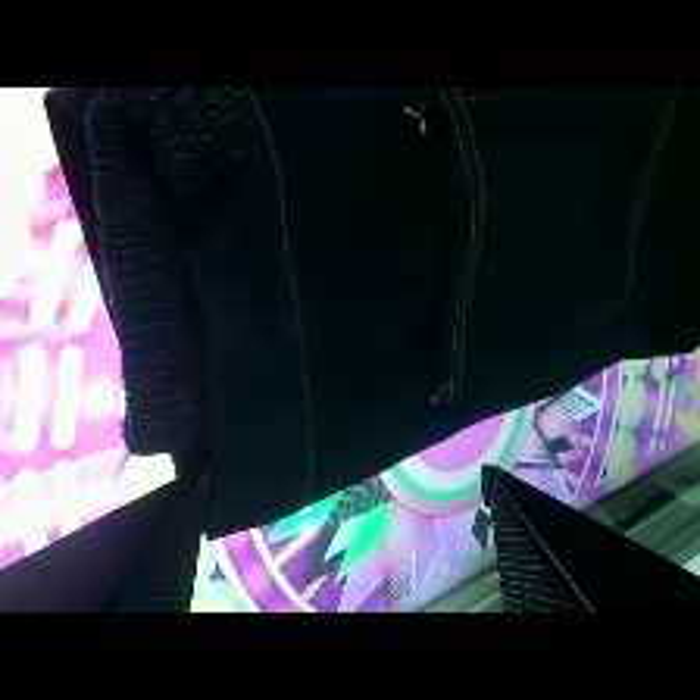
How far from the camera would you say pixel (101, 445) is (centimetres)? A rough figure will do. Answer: It's 28 cm away.
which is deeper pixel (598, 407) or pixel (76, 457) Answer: I think pixel (598, 407).
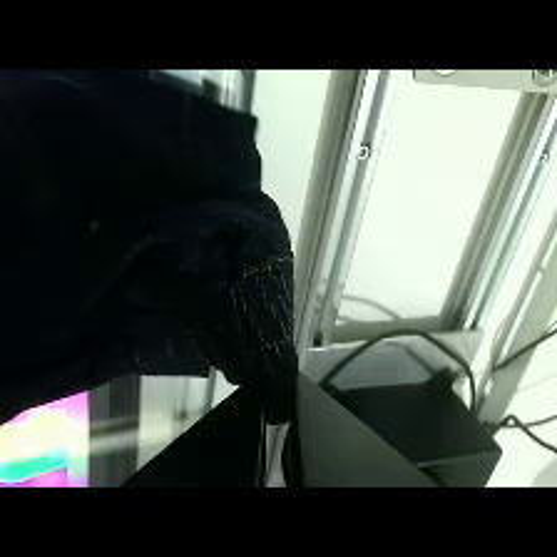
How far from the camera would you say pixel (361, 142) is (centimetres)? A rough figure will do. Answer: It's 34 cm away.
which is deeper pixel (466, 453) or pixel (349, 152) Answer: I think pixel (466, 453).
